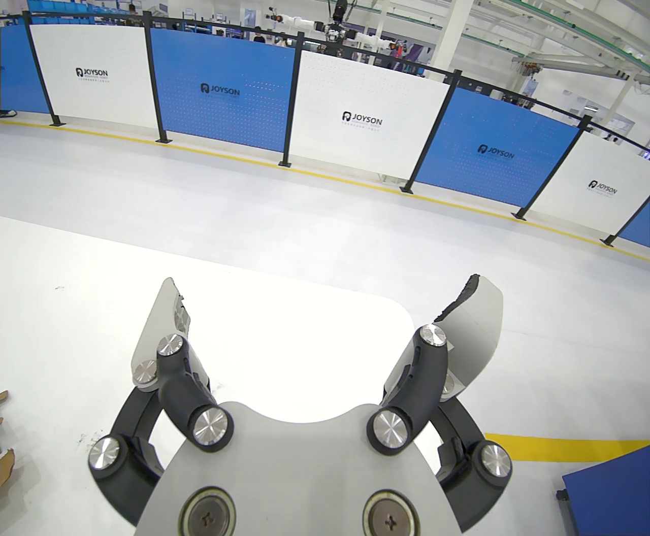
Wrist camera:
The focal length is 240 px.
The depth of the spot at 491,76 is 3.86 m.
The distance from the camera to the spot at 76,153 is 2.12 m.
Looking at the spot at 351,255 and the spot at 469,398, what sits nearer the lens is the spot at 469,398.
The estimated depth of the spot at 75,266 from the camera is 0.42 m.
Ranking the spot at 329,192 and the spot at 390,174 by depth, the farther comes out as the spot at 390,174.
